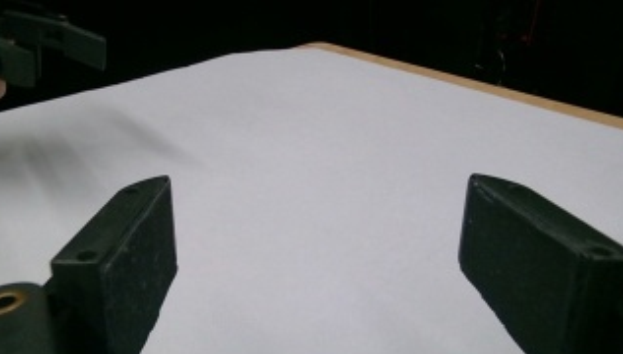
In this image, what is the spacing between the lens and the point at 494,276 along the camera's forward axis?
0.092 meters

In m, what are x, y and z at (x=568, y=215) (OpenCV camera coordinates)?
(0.047, 0.007, 0.082)

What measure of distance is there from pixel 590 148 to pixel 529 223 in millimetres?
339

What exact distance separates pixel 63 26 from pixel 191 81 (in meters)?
0.220

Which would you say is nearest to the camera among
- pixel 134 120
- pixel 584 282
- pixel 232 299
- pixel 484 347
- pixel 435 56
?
pixel 584 282

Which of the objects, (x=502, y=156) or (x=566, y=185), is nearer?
(x=566, y=185)

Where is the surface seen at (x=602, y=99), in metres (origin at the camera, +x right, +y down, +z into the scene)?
(0.989, -0.266, 1.520)

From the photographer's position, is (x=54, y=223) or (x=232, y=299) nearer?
(x=232, y=299)

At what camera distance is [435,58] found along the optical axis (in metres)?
1.604

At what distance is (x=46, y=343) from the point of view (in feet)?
0.170

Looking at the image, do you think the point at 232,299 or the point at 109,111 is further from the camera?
the point at 109,111

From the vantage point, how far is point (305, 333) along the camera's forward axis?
0.697 feet

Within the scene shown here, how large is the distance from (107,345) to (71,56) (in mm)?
324

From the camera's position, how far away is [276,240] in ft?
0.892

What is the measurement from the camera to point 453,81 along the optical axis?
0.547m

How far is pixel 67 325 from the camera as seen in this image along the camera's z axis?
0.207 feet

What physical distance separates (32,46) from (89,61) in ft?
0.156

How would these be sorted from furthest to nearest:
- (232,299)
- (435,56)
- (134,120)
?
(435,56)
(134,120)
(232,299)

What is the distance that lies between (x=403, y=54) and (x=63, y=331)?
5.461 ft

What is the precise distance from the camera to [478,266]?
97mm

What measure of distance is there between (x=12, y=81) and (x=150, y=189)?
0.238 meters

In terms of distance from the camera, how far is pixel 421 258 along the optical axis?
0.840 feet

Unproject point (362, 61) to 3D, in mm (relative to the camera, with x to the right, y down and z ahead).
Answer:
(67, -154, 576)
